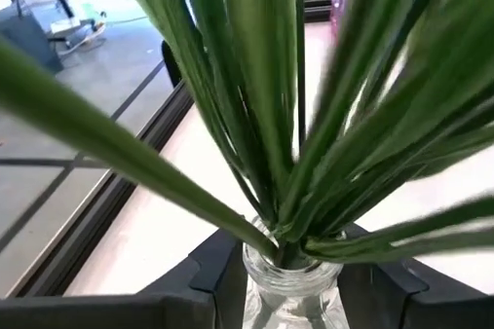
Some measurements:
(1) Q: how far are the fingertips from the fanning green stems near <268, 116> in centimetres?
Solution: 5.3
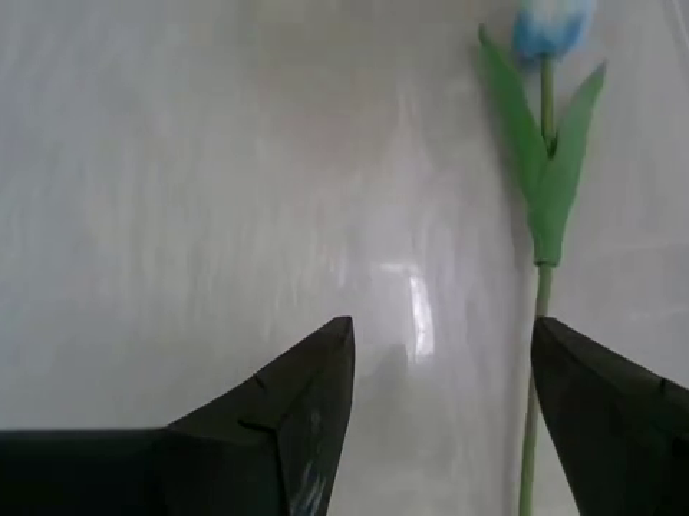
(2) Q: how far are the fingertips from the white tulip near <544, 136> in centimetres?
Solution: 12.6
